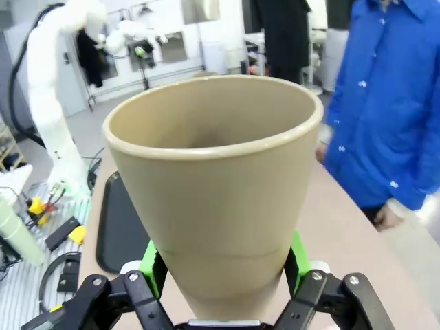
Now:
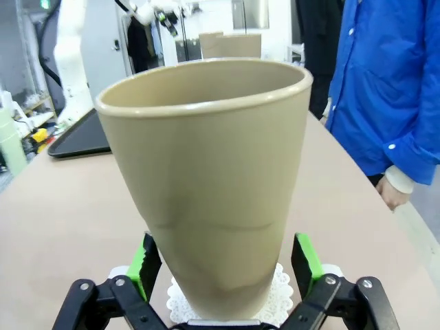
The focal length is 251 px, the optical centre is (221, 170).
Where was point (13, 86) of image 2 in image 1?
out of view
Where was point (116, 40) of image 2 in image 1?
[65, 53]
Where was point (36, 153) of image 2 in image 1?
[38, 226]
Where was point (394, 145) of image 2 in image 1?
[395, 183]
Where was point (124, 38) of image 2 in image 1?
[74, 49]
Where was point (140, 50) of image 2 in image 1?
[92, 60]
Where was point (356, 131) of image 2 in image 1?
[364, 173]
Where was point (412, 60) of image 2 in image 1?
[417, 117]
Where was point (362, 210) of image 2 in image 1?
[399, 278]
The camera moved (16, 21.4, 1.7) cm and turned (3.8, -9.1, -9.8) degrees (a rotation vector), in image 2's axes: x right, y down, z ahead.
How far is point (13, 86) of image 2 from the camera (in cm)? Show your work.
Match in image 1: out of view, so can't triangulate
Depth by eye ≈ 255.4 cm
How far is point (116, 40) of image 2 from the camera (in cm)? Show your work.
Match in image 1: (65, 53)
Lens distortion: too large to triangulate
Depth by eye ≈ 362.1 cm
